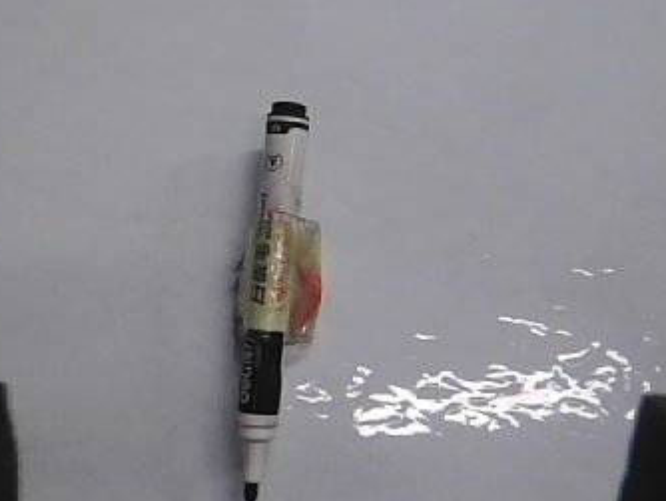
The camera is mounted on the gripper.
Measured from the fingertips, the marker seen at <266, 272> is 22.0 centimetres away.
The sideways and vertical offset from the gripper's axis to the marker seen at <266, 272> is 1.6 centimetres left and 7.6 centimetres down.
